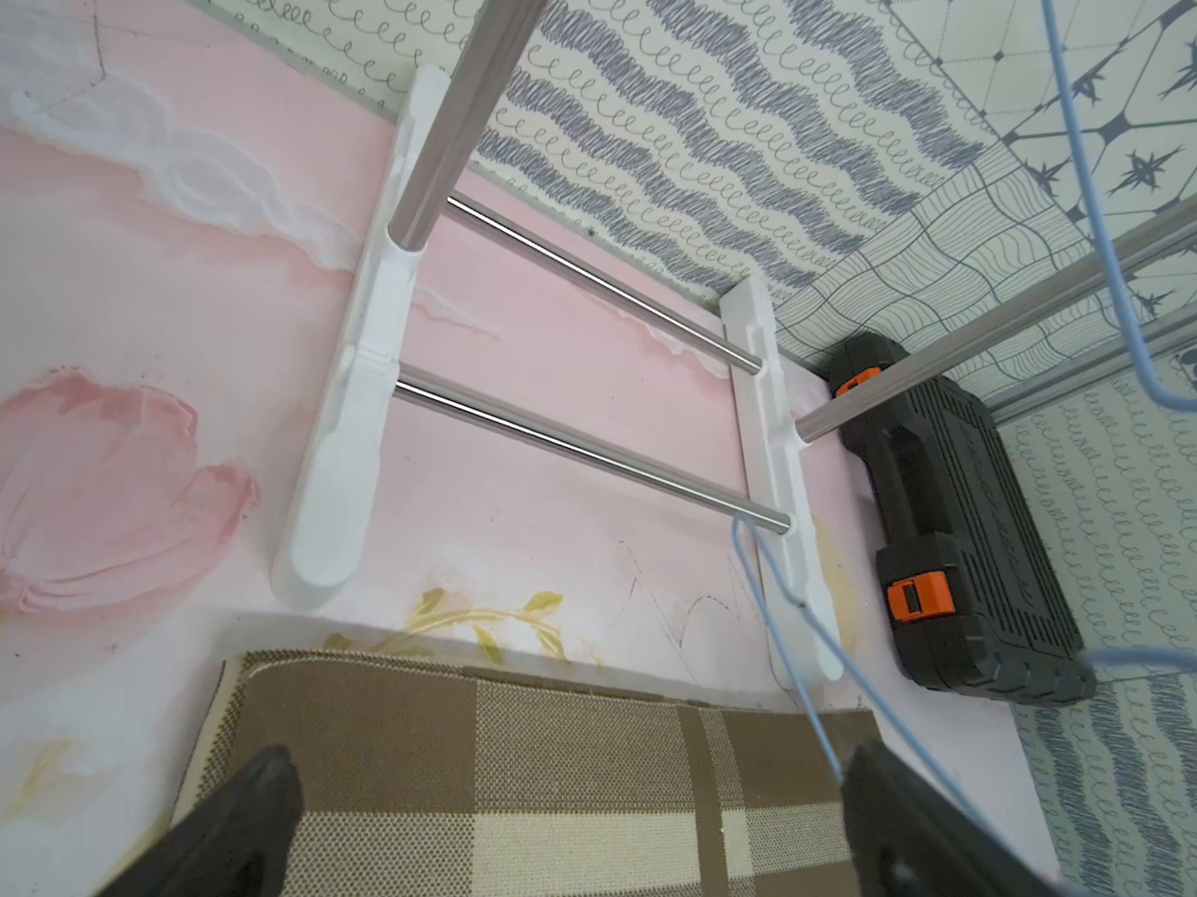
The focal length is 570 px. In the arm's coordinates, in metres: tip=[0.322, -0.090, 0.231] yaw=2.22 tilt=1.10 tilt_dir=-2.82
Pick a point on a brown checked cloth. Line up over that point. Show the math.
Brown checked cloth: at (534, 820)
Spot straight below the gripper: (320, 797)
Gap right in the picture ≈ 0.102 m
Gap up in the picture ≈ -0.008 m
Picture right, in the arm's axes = (cos(yaw), sin(yaw)) = (cos(2.22), sin(2.22)) = (-0.605, 0.797)
Picture up, in the arm's axes = (-sin(yaw), cos(yaw)) = (-0.797, -0.605)
Move = gap right * picture right + gap up * picture up = 0.102 * (-0.605, 0.797) + (-0.008) * (-0.797, -0.605) = (-0.055, 0.086) m
Goal = tip + move = (0.322, -0.090) + (-0.055, 0.086) = (0.267, -0.004) m
Distance to move = sqrt((-0.055)^2 + 0.086^2) = 0.102 m
Lined up already (within 0.02 m)? 0.102 >= 0.02, so no
